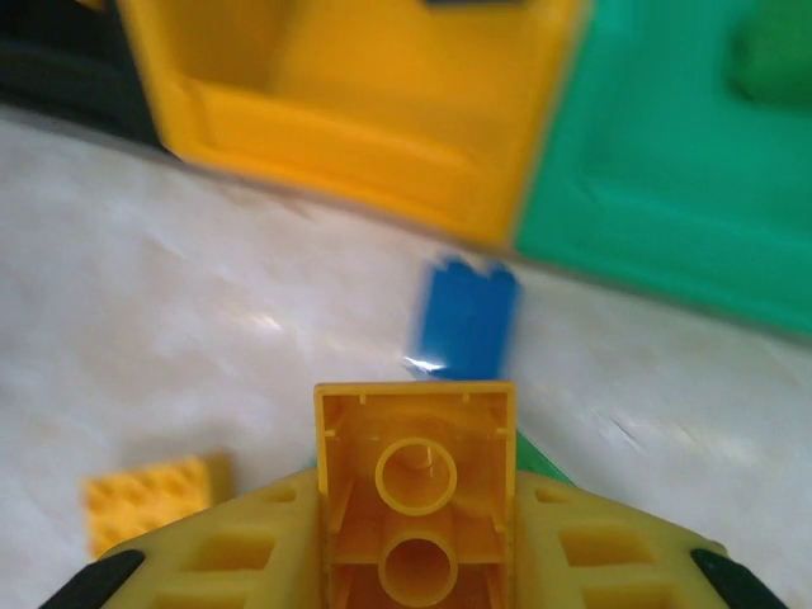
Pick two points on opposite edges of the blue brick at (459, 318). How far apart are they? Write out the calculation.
Real size ≈ 3.0 cm
Endpoints: (422, 311), (510, 330)
Apparent size = √((510 − 422)² + (330 − 311)²) = 90 px
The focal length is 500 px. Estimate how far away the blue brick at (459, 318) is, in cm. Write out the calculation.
Depth = focal length × real size ÷ apparent size = 500 × 3.0 ÷ 90 = 16.7 cm
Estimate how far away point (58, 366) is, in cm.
20.6
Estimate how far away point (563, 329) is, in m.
0.18
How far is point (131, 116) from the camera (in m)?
0.17
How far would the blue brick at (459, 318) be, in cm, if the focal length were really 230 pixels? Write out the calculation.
Depth = focal length × real size ÷ apparent size = 230 × 3.0 ÷ 90 = 7.7 cm
